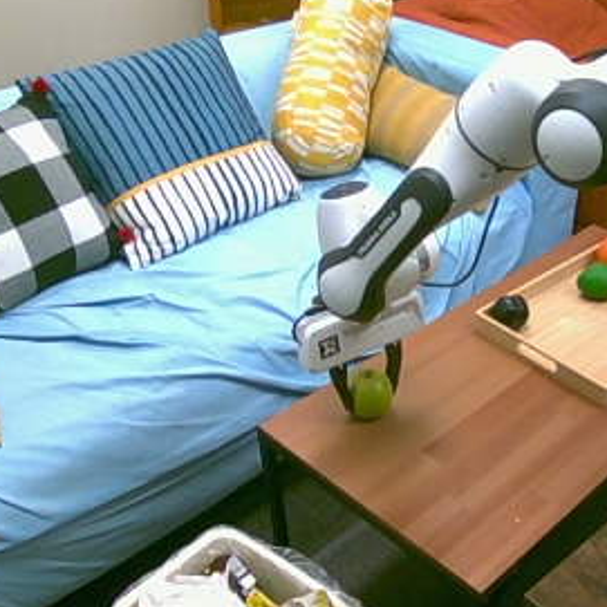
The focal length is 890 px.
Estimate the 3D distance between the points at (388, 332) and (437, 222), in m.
0.339
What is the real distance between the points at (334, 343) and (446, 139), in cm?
39.6
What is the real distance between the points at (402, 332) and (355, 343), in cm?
8.0
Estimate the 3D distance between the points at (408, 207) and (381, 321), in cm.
32.6
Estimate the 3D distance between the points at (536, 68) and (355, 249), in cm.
30.8
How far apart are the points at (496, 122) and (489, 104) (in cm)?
2.0
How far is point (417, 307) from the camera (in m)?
1.318
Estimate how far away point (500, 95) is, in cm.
92.0
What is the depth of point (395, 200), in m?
1.008
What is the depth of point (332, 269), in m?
1.089
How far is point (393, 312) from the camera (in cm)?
130.3
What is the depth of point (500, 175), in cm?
97.8
